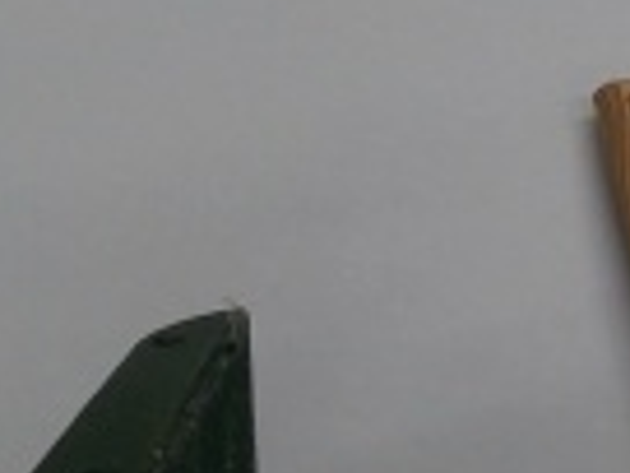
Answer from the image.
Q1. Tell me the distance from the viewpoint to point x=447, y=11. Report lengths in millimeters. Return JSON.
A1. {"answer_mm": 242}

Q2. How far away does point x=192, y=113 sit from the point where this was shot? Report lengths in millimeters. Return JSON.
A2. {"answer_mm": 221}

Q3. Depth reading at point x=576, y=350? Report lengths in millimeters. Return JSON.
A3. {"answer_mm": 183}

